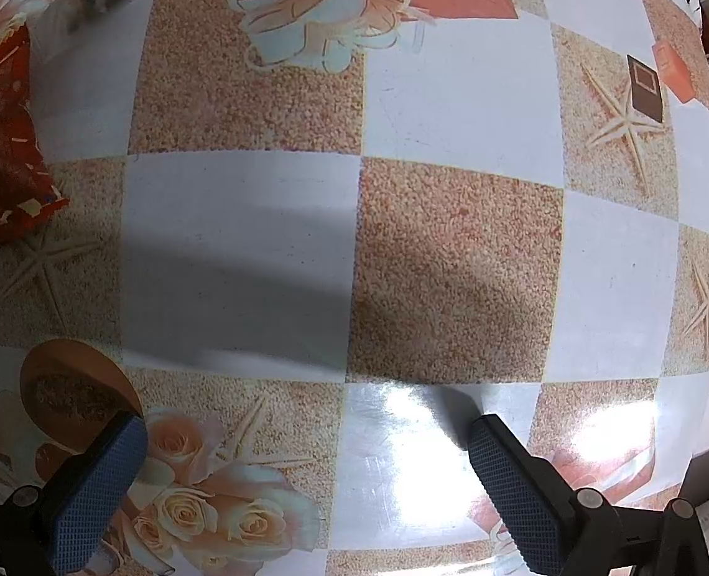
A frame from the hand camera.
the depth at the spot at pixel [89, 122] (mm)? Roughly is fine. roughly 108 mm
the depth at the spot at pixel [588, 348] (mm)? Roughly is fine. roughly 146 mm
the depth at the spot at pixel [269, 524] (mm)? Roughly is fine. roughly 136 mm
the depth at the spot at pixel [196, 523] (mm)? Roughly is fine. roughly 130 mm
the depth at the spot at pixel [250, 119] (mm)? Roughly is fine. roughly 118 mm
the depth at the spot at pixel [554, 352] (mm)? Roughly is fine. roughly 145 mm
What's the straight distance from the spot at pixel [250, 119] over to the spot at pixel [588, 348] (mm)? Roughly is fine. roughly 164 mm
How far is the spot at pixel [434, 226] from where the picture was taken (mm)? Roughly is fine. roughly 131 mm
